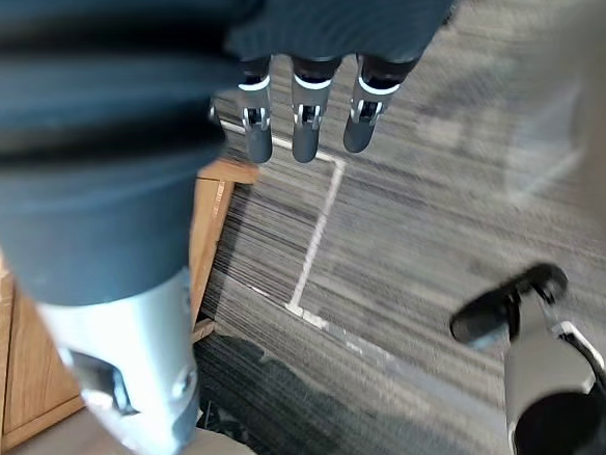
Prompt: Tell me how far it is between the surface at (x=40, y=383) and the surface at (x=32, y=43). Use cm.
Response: About 47.0 cm, straight-line.

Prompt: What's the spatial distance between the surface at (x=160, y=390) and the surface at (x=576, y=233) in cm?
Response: They're about 62.5 cm apart.

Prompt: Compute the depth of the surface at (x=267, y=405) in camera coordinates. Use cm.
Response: Depth: 71.4 cm.

